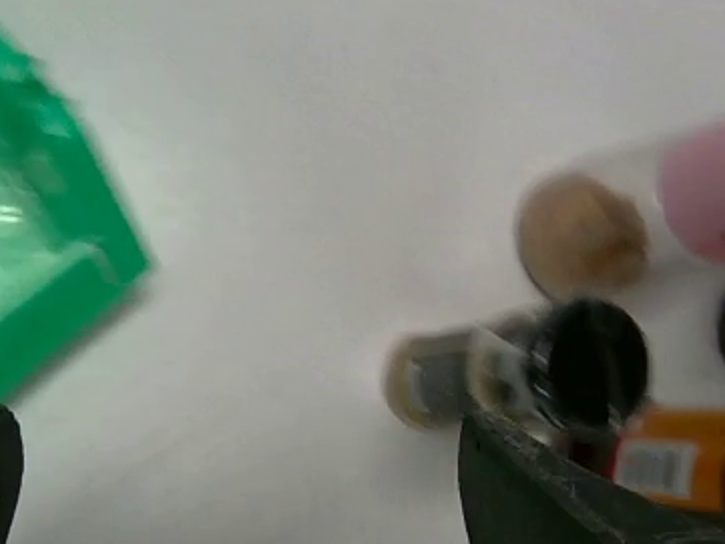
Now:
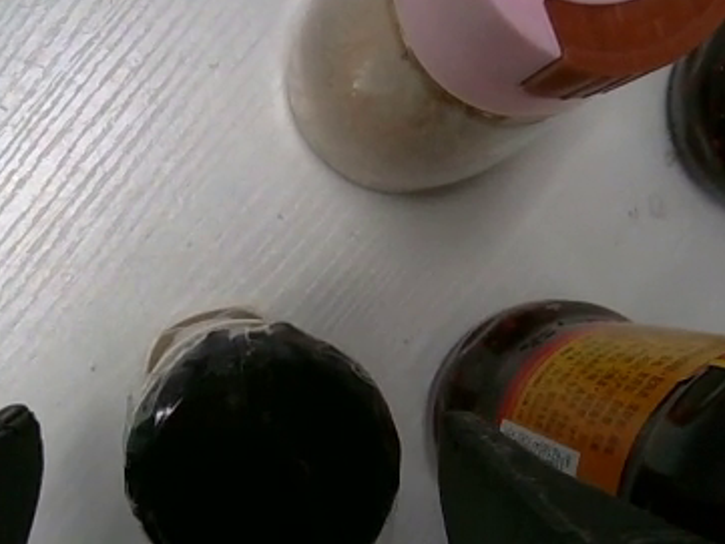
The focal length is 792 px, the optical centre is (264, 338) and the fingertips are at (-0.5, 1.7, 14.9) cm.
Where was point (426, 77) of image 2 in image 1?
[630, 231]
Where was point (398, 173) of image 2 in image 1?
[579, 285]
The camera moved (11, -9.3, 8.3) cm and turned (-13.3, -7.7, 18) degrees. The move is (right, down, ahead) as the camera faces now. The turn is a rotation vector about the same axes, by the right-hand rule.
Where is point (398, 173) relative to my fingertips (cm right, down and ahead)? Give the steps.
In image 1: (579, 285)
Lens distortion: small
With the camera's turn undone = (579, 285) rotated by (13.3, 7.7, -18) degrees = (665, -41)
Disparity in x = 665 − 398 = 267 px
Pixels from centre = 665 − 264 = 401 px
Depth = (focal length × move right − pixels from centre × move ahead) ÷ disparity = (792 × 11 − 401 × 8.3) ÷ 267 = (8712 − 3328.3) ÷ 267 = 5383.7 ÷ 267 = 20.2 cm
Right of the camera = (x − centre x) × depth ÷ focal length = (398 − 264) × 20.2 ÷ 792 = 3.4 cm
Down from the camera = (y − centre y) × depth ÷ focal length = (173 − 338) × 20.2 ÷ 792 = -4.2 cm
Offset = (right, down, depth) − fingertips = (3.4, -4.2, 20.2) − (-0.5, 1.7, 14.9) = (3.9, -5.9, 5.3) cm
Between the fingers? no
